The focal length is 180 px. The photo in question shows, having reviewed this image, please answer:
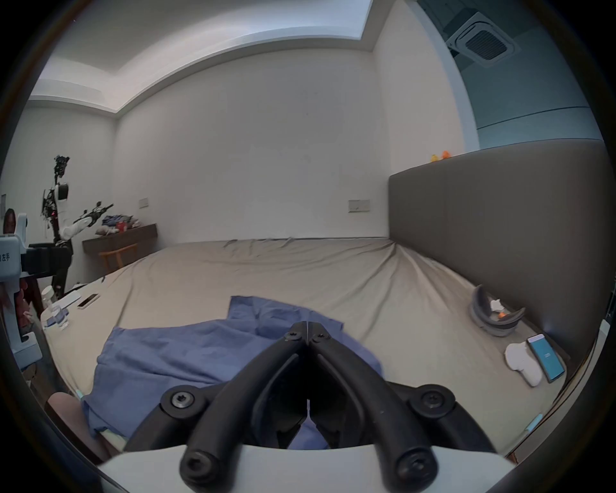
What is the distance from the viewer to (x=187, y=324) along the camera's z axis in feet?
1.350

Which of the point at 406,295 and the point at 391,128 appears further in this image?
the point at 391,128

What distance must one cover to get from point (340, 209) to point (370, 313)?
1049 millimetres

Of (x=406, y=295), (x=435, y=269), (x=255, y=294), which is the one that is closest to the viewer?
(x=406, y=295)

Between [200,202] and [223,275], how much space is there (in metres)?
1.016

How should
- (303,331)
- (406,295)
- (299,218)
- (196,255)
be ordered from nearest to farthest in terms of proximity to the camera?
(303,331) < (406,295) < (196,255) < (299,218)

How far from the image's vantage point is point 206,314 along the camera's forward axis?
464 mm

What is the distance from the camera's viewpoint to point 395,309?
17.81 inches

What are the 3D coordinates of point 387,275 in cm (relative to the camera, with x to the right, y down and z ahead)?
(31.6, 11.5, 67.8)

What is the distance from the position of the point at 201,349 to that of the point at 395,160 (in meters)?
1.549

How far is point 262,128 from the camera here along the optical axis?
1249 mm

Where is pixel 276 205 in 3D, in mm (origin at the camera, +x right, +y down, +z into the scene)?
(-252, -328, 1402)

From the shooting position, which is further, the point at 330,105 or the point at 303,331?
the point at 330,105

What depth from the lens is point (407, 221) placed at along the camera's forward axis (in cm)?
103.9

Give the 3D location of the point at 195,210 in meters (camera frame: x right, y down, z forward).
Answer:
(-1.021, -0.329, 1.428)

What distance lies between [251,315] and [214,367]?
0.638ft

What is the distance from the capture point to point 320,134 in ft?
4.099

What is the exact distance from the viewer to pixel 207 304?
521 mm

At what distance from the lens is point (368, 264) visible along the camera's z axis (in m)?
0.803

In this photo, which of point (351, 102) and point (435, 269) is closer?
point (435, 269)

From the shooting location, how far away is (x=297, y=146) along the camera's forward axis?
1.283 m

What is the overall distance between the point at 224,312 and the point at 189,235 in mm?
1373

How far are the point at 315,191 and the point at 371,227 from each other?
0.532 metres
